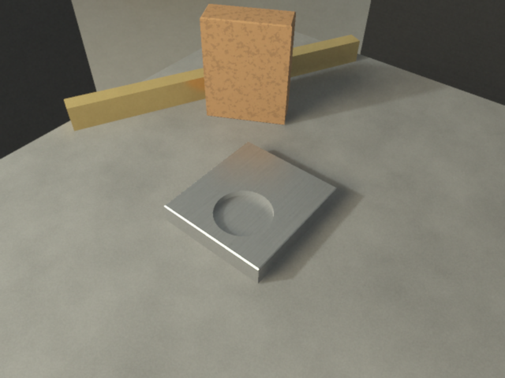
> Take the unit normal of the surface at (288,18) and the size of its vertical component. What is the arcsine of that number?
About 89 deg
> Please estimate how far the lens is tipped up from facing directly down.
About 45 deg
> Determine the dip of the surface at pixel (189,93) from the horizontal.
About 90 deg
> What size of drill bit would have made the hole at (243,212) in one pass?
About 3 centimeters
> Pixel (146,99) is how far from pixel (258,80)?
About 8 centimeters
